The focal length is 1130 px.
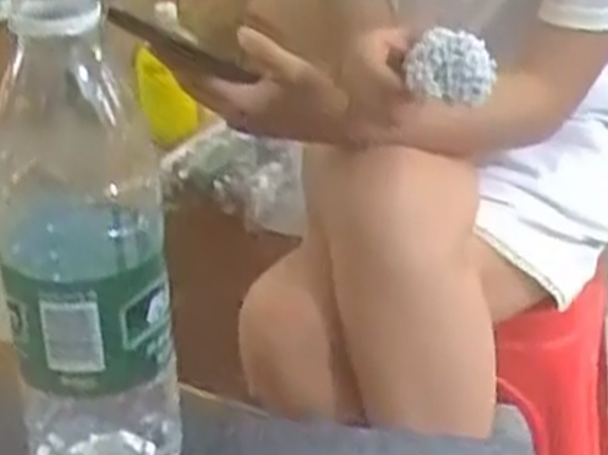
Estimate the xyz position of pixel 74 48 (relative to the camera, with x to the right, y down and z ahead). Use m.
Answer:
(-0.083, -0.065, 0.418)

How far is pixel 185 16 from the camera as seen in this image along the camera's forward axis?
2652mm

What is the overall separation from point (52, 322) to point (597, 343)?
79.8cm

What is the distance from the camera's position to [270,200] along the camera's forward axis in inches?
55.49

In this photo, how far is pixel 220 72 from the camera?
83.2 cm

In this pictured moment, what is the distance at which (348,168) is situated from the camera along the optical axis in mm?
914

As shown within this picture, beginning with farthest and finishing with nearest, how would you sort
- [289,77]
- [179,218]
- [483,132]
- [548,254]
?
[179,218]
[548,254]
[483,132]
[289,77]

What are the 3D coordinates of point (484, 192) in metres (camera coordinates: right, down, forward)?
(0.158, -0.030, 0.981)

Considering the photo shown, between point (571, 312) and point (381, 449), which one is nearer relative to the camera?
point (381, 449)

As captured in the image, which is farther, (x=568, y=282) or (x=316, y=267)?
(x=568, y=282)

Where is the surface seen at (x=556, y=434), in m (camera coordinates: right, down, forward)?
(0.262, 0.215, 1.160)

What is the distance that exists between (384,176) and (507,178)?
138mm

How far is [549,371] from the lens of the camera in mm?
1121

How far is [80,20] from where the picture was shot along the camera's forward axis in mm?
418

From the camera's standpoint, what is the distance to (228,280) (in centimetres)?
150.5

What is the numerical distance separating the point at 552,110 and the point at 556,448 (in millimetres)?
358

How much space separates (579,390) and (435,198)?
329mm

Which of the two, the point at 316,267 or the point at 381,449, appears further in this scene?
the point at 316,267

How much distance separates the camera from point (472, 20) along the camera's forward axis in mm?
985

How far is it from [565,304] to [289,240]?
48.1 cm

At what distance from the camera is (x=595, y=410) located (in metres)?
1.169

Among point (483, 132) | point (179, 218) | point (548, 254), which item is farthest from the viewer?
point (179, 218)

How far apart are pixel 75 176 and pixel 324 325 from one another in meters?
0.507
